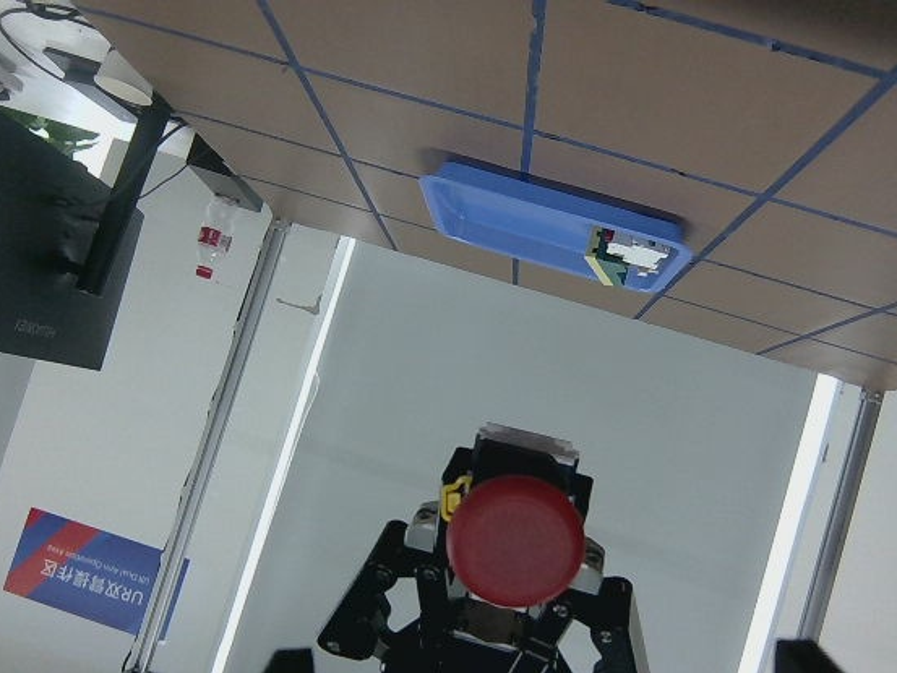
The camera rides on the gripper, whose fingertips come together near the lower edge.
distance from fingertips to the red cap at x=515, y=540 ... 6 cm.
